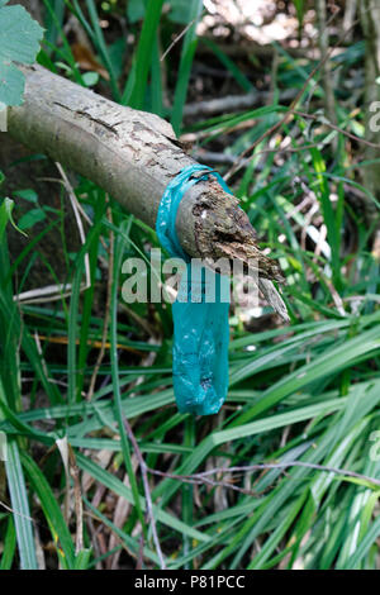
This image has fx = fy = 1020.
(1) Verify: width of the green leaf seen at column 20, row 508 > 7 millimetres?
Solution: Yes.
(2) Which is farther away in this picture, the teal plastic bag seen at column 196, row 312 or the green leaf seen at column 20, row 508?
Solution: The green leaf.
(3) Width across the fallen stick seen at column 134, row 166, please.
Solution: 83 millimetres.
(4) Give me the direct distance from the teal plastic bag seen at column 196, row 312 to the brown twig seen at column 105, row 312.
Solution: 354 millimetres.
